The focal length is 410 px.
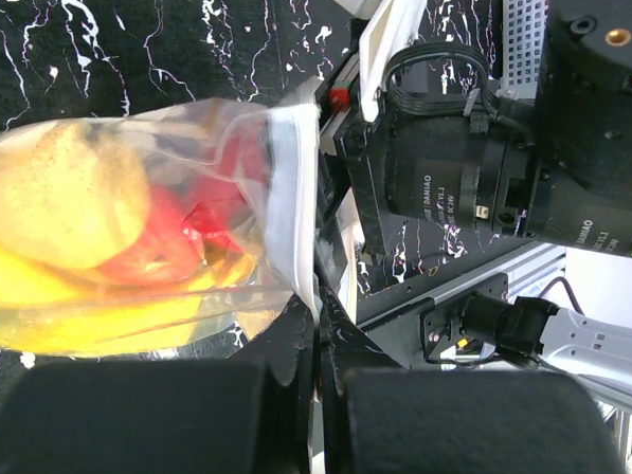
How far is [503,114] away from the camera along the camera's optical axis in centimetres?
15.4

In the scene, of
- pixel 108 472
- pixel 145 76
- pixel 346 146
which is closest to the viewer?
pixel 108 472

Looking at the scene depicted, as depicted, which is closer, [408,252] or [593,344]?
[593,344]

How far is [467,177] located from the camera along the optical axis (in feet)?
0.519

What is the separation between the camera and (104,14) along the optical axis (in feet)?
0.963

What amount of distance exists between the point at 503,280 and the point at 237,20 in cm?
52.6

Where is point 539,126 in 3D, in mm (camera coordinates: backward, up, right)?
(-138, 38, 76)

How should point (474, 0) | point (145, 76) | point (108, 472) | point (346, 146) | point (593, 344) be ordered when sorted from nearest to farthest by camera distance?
1. point (108, 472)
2. point (346, 146)
3. point (145, 76)
4. point (593, 344)
5. point (474, 0)

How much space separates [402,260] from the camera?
0.511 meters

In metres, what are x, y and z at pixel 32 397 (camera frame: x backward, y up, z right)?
(-0.033, -0.013, -0.023)

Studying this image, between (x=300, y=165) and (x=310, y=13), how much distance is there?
31.2 cm

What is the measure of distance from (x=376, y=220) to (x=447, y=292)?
0.425m

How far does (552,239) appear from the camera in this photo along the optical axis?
0.157 m

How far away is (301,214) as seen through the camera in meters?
0.133

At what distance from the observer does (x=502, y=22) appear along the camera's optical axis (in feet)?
1.810

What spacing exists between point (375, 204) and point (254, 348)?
0.101 meters

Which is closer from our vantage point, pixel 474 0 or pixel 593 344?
pixel 593 344

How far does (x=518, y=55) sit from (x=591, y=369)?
0.393m

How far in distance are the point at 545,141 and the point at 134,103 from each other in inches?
11.28

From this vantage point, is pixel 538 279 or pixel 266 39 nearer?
pixel 266 39

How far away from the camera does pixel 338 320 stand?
107 millimetres

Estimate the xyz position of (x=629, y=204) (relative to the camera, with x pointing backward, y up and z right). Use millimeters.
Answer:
(-135, 11, 105)

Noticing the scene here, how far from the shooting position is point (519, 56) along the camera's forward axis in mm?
530
